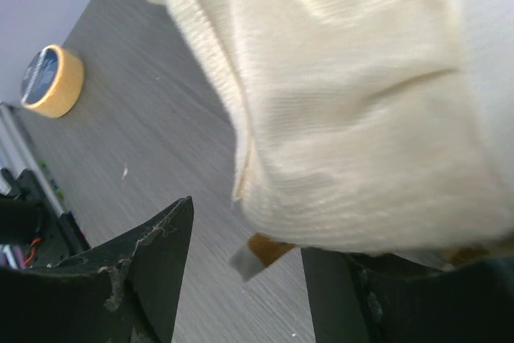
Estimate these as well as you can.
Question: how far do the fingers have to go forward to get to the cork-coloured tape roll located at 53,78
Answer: approx. 12.1 in

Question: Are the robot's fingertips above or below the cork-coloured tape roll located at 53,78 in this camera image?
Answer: below

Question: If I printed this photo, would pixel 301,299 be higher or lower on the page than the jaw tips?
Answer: lower

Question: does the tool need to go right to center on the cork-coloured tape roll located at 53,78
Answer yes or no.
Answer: no

